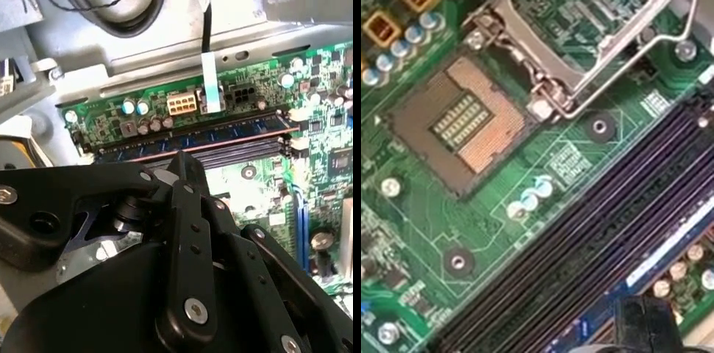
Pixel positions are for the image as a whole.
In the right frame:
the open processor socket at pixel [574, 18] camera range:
0.216 metres
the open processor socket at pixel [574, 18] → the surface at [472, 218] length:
0.085 metres
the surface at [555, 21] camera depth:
0.217 metres
